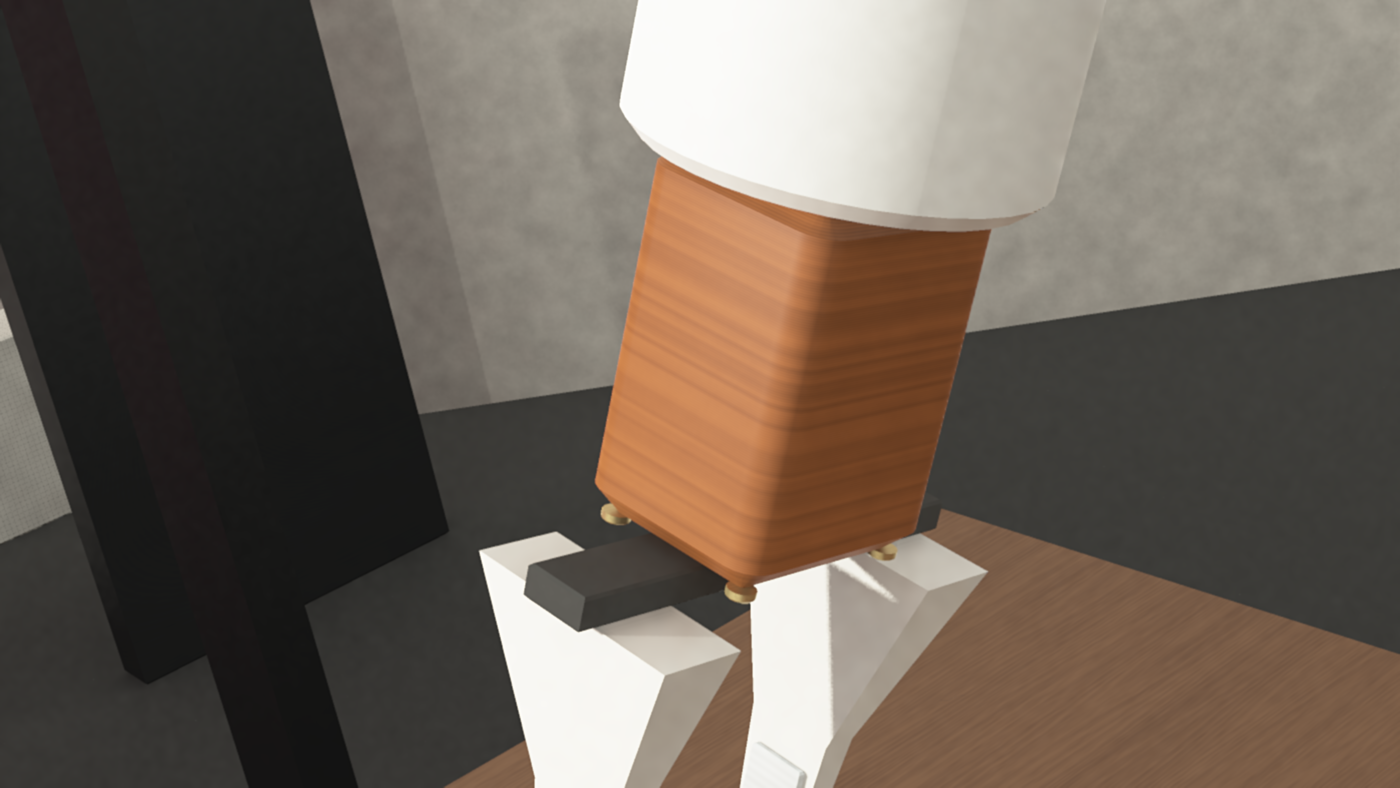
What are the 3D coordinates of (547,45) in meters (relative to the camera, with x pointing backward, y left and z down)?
(-3.393, 0.233, -0.532)

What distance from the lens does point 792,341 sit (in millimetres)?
321

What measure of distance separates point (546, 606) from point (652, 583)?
0.054ft

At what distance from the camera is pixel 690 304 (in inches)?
13.13

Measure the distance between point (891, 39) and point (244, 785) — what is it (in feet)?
8.14

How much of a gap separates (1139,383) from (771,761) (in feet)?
9.51

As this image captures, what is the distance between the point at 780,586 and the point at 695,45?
0.382ft

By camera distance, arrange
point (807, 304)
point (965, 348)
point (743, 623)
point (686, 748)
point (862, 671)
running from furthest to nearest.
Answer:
point (965, 348)
point (743, 623)
point (686, 748)
point (862, 671)
point (807, 304)

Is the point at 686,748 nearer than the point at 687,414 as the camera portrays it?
No

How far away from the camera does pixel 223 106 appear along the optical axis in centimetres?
285.8

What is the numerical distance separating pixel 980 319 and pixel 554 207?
2.282ft

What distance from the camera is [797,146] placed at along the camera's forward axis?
0.998 feet

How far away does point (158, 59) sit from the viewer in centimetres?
279.0

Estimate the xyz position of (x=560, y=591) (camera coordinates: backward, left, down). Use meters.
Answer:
(-0.331, 0.021, 0.029)

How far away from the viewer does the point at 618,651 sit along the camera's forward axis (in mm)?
330

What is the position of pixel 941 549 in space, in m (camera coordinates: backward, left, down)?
(-0.383, -0.042, 0.027)

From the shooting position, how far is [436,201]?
350.7 cm

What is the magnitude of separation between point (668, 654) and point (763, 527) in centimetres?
2.4

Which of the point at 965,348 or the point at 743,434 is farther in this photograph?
the point at 965,348

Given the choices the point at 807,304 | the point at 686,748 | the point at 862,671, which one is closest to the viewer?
the point at 807,304

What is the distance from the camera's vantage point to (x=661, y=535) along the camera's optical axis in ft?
1.15

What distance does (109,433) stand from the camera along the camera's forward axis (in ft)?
9.33
